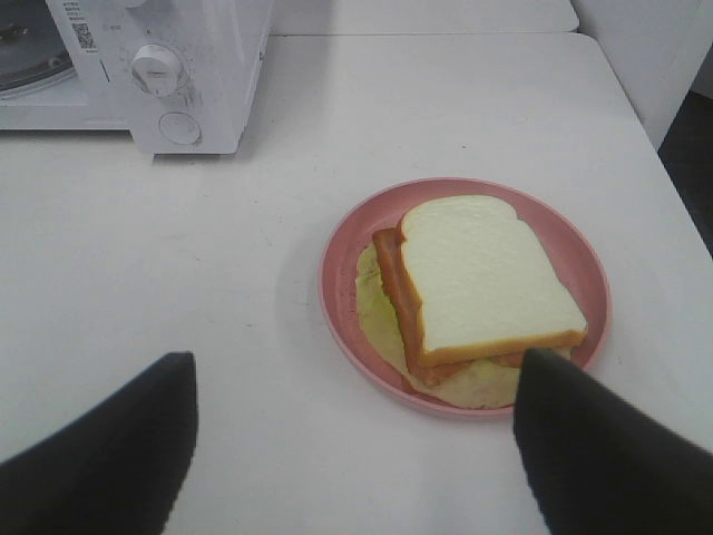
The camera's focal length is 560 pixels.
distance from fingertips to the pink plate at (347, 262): 0.315m.
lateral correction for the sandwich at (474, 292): Right.
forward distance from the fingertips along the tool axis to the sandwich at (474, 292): 0.230m.
